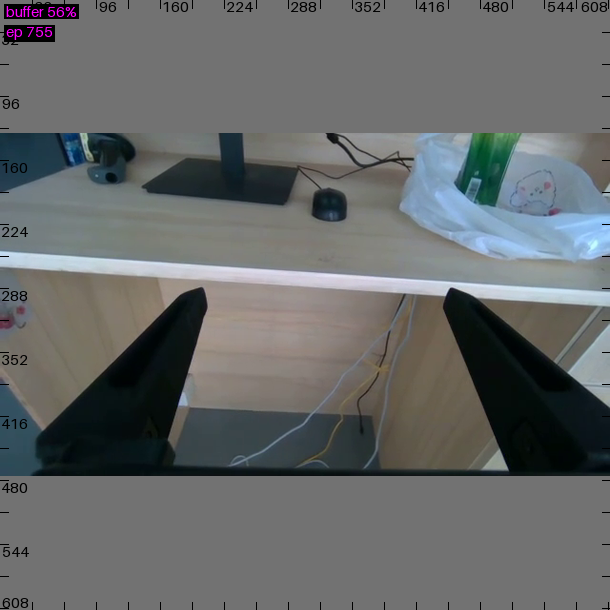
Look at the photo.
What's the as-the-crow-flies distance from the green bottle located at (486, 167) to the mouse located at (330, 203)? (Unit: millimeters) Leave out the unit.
216
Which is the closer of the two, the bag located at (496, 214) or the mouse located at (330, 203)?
bag
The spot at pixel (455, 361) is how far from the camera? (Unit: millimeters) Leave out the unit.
641
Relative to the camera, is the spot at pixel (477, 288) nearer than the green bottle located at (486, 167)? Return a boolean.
True
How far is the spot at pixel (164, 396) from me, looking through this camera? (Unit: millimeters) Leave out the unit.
88
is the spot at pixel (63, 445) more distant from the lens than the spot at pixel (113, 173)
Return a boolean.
False
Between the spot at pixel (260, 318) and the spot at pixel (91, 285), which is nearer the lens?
spot at pixel (91, 285)
